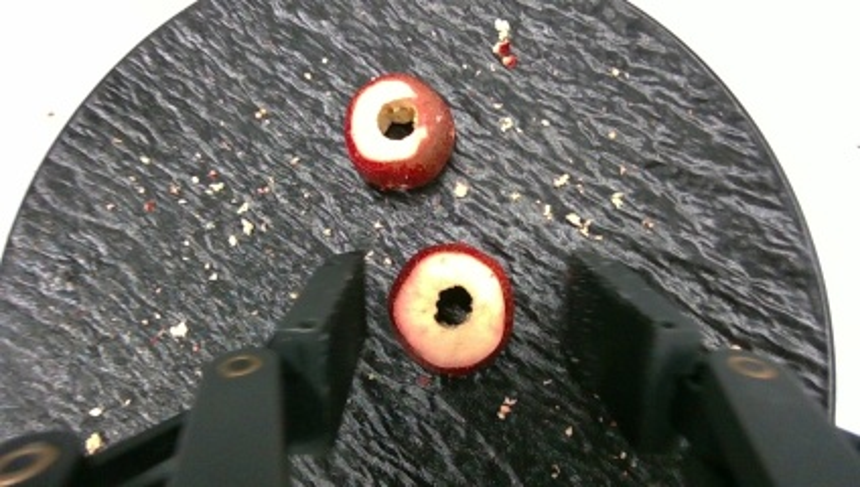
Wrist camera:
Quick check: width of the cored slice at pixel (453, 309)?
[1] 0.7in
[2] 1.1in
[2]
I want to know how far the cored slice at pixel (453, 309) is from the plate at pixel (672, 165).
[1] 1.2in
[2] 2.6in
[2]
